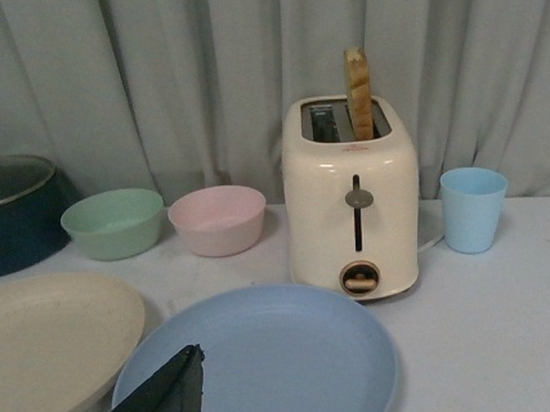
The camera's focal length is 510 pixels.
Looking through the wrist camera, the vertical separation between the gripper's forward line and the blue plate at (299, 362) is 26 cm down.
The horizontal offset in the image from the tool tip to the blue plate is 5 cm left.
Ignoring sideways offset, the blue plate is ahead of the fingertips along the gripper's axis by 26 cm.
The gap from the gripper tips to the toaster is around 36 cm.
